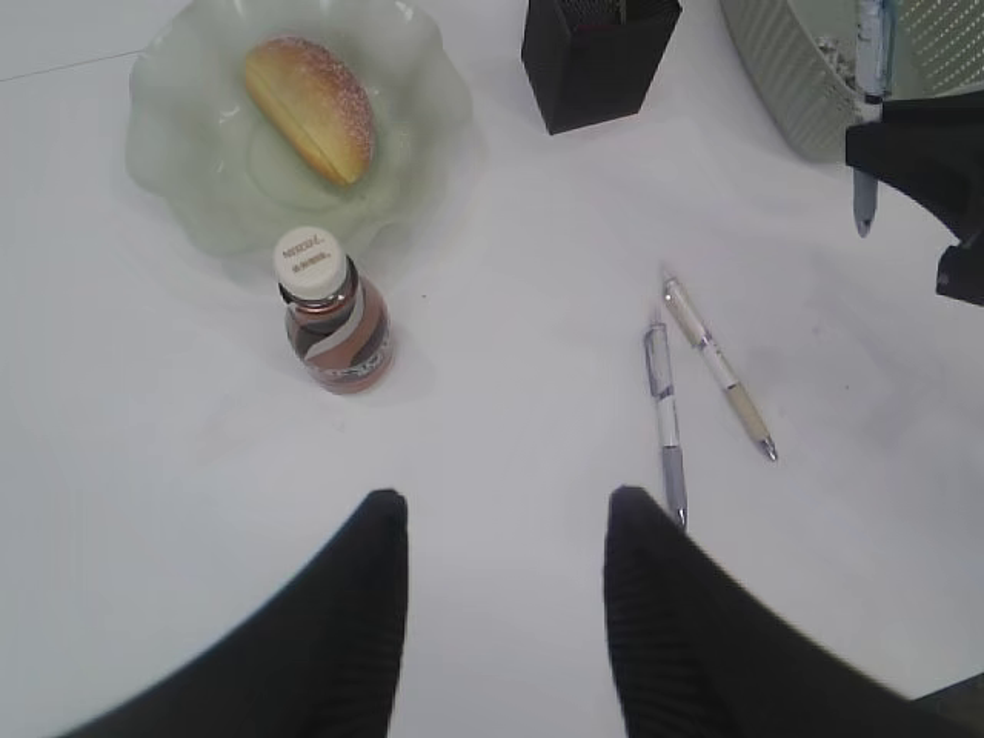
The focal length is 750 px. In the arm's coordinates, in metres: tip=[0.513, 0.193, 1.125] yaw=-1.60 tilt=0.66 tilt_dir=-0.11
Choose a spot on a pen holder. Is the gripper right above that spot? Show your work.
Pen holder: pixel (589, 69)
Spot straight below the gripper: (460, 562)
Error right in the picture ≈ 0.076 m
Error up in the picture ≈ 0.306 m
Picture right, in the arm's axes = (cos(yaw), sin(yaw)) = (cos(-1.60), sin(-1.60)) = (-0.029, -1.000)
Picture up, in the arm's axes = (-sin(yaw), cos(yaw)) = (1.000, -0.029)
Move = error right * picture right + error up * picture up = 0.076 * (-0.029, -1.000) + 0.306 * (1.000, -0.029) = (0.304, -0.085) m
Goal = tip + move = (0.513, 0.193) + (0.304, -0.085) = (0.817, 0.108) m
Length of the move = sqrt(0.304^2 + (-0.085)^2) = 0.316 m
Lined up (within 0.02 m)? 0.316 >= 0.02, so no
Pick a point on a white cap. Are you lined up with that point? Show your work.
White cap: pixel (309, 257)
Spot straight below the gripper: (460, 562)
Error right in the picture ≈ -0.075 m
Error up in the picture ≈ 0.132 m
Picture right, in the arm's axes = (cos(yaw), sin(yaw)) = (cos(-1.60), sin(-1.60)) = (-0.029, -1.000)
Picture up, in the arm's axes = (-sin(yaw), cos(yaw)) = (1.000, -0.029)
Move = error right * picture right + error up * picture up = -0.075 * (-0.029, -1.000) + 0.132 * (1.000, -0.029) = (0.134, 0.071) m
Goal = tip + move = (0.513, 0.193) + (0.134, 0.071) = (0.647, 0.264) m
Length of the move = sqrt(0.134^2 + 0.071^2) = 0.152 m
Lined up (within 0.02 m)? 0.152 >= 0.02, so no
